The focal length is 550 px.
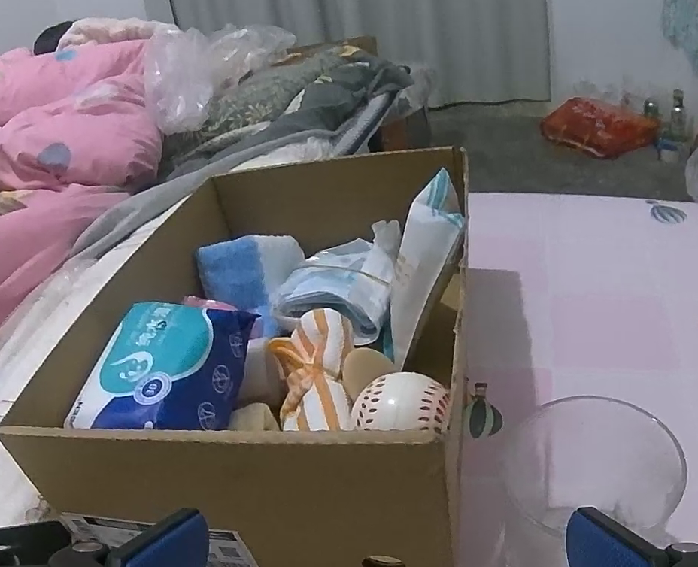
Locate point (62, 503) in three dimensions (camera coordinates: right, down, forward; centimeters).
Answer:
(-15.0, 10.6, 24.6)

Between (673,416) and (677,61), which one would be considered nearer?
(673,416)

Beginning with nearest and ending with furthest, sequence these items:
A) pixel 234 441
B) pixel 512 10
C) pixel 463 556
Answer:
pixel 234 441 → pixel 463 556 → pixel 512 10

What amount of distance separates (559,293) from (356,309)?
16.9cm

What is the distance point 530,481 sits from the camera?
0.230 metres

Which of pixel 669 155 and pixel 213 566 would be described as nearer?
pixel 213 566

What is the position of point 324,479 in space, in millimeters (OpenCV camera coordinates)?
(-9, 71, 195)

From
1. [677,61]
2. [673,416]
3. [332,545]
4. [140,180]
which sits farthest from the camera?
[677,61]

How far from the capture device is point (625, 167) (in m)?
1.855

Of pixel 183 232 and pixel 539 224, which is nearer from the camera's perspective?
pixel 183 232

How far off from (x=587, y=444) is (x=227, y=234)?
36.5 cm

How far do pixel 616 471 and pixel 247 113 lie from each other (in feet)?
2.424

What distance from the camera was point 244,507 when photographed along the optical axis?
0.702 feet

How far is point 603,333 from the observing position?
377 mm

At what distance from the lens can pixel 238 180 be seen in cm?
47.4

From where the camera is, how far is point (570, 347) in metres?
0.370

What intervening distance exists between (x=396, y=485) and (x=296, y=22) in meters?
3.108

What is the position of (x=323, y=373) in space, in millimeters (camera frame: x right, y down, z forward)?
(-15, 52, 327)

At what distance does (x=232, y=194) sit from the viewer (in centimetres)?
48.1

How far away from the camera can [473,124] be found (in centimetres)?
252.4

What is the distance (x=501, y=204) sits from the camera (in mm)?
589

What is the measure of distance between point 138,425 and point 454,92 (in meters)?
2.919

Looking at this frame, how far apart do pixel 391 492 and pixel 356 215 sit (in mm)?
304
